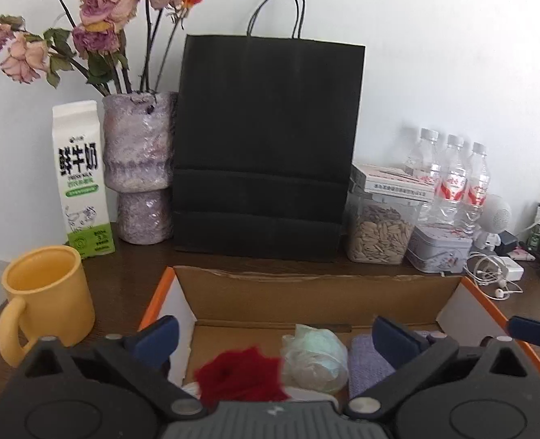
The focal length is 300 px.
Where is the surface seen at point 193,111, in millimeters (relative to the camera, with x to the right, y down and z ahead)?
(-106, -151, 392)

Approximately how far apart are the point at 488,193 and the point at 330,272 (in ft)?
1.391

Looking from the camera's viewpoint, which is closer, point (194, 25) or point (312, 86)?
point (312, 86)

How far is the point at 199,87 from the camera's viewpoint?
38.2 cm

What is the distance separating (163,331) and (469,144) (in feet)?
1.988

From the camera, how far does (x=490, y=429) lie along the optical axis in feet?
0.123

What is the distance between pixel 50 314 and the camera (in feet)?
0.715

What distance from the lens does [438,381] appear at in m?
0.069

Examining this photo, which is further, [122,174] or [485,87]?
[485,87]

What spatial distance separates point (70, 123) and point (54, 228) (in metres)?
0.339

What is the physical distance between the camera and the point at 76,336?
245 mm

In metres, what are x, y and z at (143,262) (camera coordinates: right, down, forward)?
(-0.185, 0.060, 0.412)

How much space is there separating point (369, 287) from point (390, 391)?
0.805 feet

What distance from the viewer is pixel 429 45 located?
1.435 ft

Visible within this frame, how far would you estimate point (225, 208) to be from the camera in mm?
438

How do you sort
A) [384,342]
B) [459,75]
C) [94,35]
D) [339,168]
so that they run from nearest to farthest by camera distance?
[384,342] → [94,35] → [339,168] → [459,75]

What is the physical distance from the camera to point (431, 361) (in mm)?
72

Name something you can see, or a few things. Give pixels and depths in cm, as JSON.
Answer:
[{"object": "yellow mug", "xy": [47, 293], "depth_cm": 21.2}, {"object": "black paper bag", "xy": [270, 147], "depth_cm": 40.9}, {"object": "tin", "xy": [439, 248], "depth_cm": 43.0}, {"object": "open cardboard box", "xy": [319, 293], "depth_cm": 29.3}, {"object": "milk carton", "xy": [81, 179], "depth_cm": 36.6}, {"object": "seed jar", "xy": [380, 232], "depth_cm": 43.8}]
